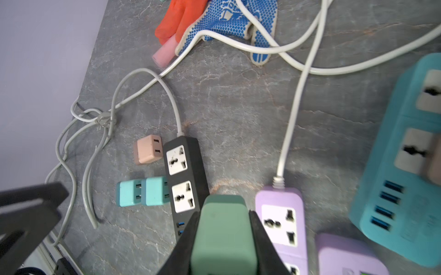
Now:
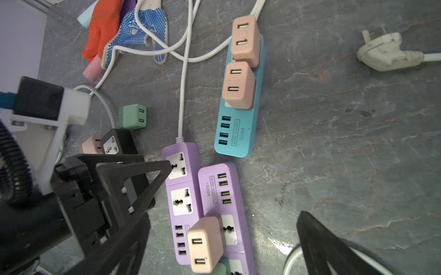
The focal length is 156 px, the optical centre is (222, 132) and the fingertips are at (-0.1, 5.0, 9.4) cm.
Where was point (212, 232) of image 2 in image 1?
out of view
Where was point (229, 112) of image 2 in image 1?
[401, 179]
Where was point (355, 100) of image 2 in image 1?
out of view
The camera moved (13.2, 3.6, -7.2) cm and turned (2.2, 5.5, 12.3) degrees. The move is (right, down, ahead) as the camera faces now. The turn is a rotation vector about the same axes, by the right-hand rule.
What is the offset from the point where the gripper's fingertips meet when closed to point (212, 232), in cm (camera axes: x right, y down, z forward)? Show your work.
Match in image 1: out of view, so can't triangulate
Estimated depth ≈ 17.3 cm
Right of the camera ≈ -1.1 cm
Down from the camera ≈ 10.4 cm
Offset = (right, down, depth) - fingertips = (-1.1, 10.4, 17.3) - (-0.1, 5.0, 9.4) = (-1.0, 5.4, 7.9) cm
Would the fingertips close on that exact spot? no
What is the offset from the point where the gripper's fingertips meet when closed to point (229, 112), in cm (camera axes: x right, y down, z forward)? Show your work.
Match in image 1: (401, 179)
Lens distortion: small
With the camera's turn undone = (401, 179) rotated by (-2.2, -5.5, -12.3) degrees = (376, 146)
Parallax in x = 376 - 229 = 147 px
Pixels from centre = 376 - 222 = 154 px
Depth = (focal length × move right - pixels from centre × move ahead) / parallax = (156 × 13.2 - 154 × (-7.2)) / 147 = (2059.2 - (-1108.8)) / 147 = 3168 / 147 = 21.6 cm
Right of the camera ≈ 0.9 cm
Down from the camera ≈ -2.6 cm
Offset = (right, down, depth) - fingertips = (0.9, -2.6, 21.6) - (-0.1, 5.0, 9.4) = (1.0, -7.6, 12.2) cm
Would the fingertips close on that exact spot? no
